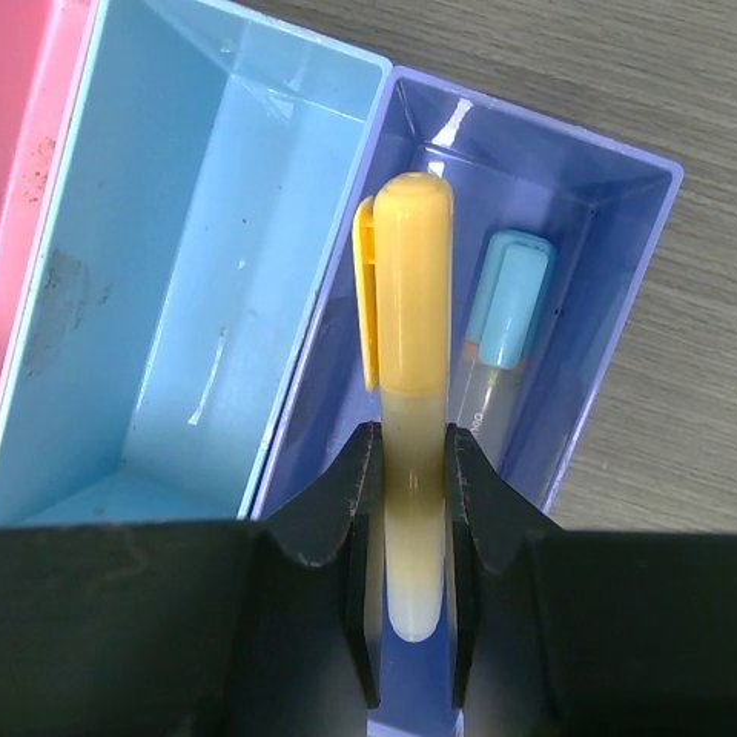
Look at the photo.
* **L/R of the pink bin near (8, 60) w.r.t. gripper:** Left
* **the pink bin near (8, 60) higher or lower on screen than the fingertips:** Higher
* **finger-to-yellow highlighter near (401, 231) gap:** 6.1 cm
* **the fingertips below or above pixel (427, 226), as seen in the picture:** Below
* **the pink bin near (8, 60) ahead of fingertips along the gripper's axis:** 13.2 cm
